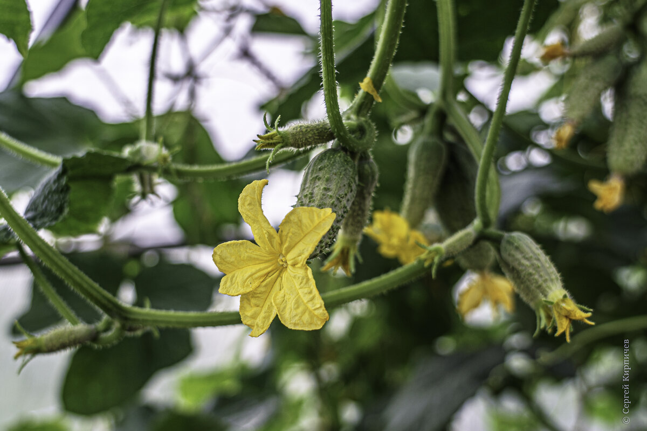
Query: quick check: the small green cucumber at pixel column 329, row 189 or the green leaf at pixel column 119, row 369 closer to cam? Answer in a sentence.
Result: Comparing the small green cucumber at pixel column 329, row 189 with the green leaf at pixel column 119, row 369, the nearer to the camera is the small green cucumber.
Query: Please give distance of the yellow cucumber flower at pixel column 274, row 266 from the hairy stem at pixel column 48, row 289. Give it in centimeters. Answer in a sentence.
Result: The straight-line distance between the yellow cucumber flower at pixel column 274, row 266 and the hairy stem at pixel column 48, row 289 is 9.3 centimetres.
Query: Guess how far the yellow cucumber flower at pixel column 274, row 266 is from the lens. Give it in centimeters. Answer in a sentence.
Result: The distance from the camera to the yellow cucumber flower at pixel column 274, row 266 is 19.9 centimetres.
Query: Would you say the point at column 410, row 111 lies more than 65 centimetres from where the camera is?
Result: No
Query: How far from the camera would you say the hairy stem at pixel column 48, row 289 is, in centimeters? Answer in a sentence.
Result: The range from the camera to the hairy stem at pixel column 48, row 289 is 24.0 centimetres.
